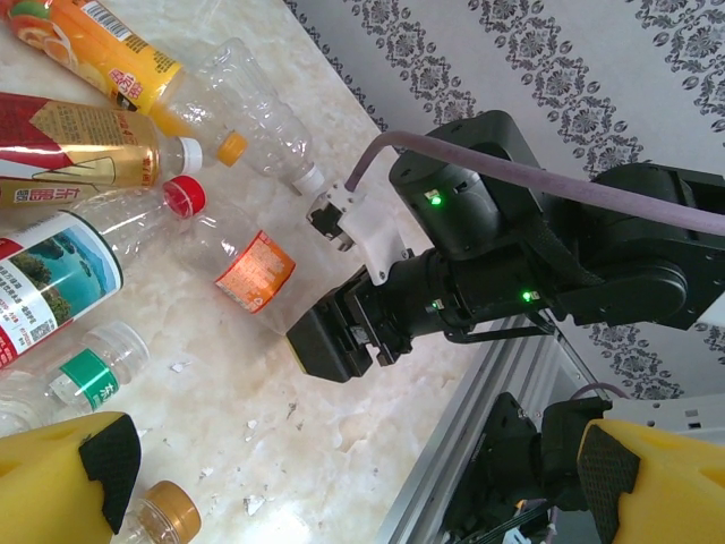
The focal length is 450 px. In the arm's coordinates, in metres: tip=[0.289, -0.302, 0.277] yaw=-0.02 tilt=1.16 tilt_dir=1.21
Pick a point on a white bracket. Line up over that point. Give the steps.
White bracket: at (363, 221)
Going straight down, the gripper lands at: (92, 520)
Offset right in the picture ≈ 0.087 m
Offset up in the picture ≈ 0.180 m
Picture right, in the arm's axes = (cos(yaw), sin(yaw)) = (cos(-0.02), sin(-0.02)) = (1.000, -0.020)
Picture up, in the arm's axes = (-sin(yaw), cos(yaw)) = (0.020, 1.000)
Move = offset right × picture right + offset up × picture up = 0.087 × (1.000, -0.020) + 0.180 × (0.020, 1.000) = (0.091, 0.178) m
Goal = tip + move = (0.289, -0.302) + (0.091, 0.178) = (0.380, -0.124) m
Length of the move = √(0.091² + 0.178²) = 0.200 m
Lined up to begin with (within 0.02 m)? 0.200 ≥ 0.02, so no
